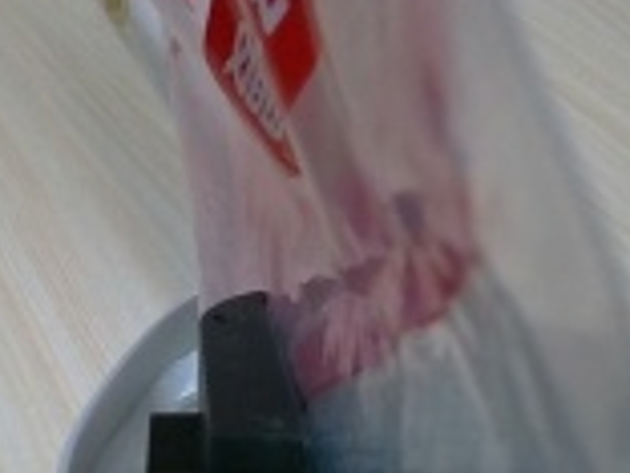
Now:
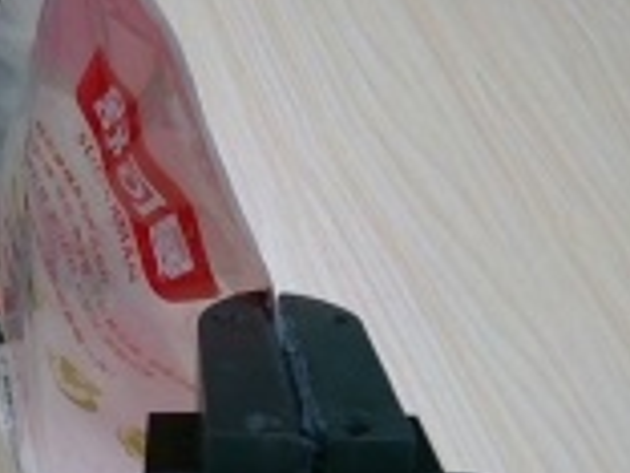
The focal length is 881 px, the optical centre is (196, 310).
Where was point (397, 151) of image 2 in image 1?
hidden
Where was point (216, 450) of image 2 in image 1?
on the gripper
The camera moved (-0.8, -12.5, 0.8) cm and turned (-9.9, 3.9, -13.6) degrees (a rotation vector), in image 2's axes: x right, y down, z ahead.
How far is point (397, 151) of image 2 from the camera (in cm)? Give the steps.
In image 1: hidden, so can't triangulate
Depth ≈ 41.2 cm
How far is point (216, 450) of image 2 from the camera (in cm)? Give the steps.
In image 1: it moves with the camera, so can't triangulate
Depth ≈ 7.9 cm
